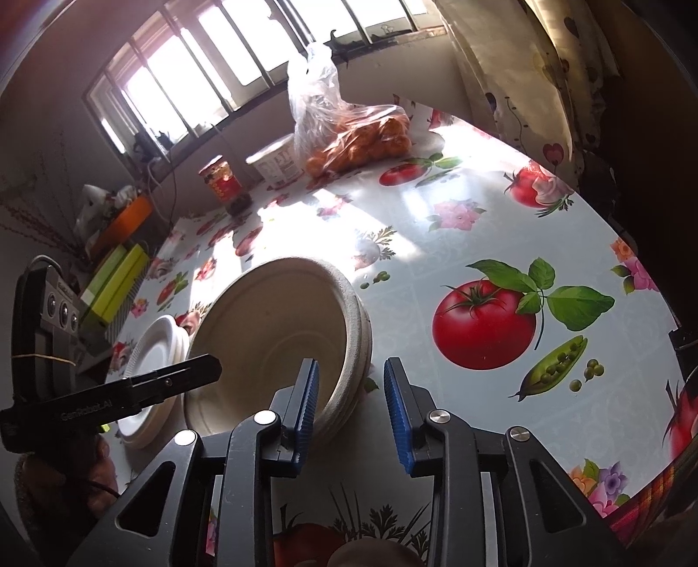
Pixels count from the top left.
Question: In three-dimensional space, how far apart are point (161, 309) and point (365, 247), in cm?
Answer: 41.6 cm.

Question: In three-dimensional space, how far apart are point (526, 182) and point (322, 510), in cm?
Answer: 32.2 cm.

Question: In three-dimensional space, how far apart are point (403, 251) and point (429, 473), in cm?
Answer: 19.2 cm.

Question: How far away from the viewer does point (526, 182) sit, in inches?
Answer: 8.2 in.

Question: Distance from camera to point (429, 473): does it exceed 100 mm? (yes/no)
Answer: No.

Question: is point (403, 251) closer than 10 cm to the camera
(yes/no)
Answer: No.

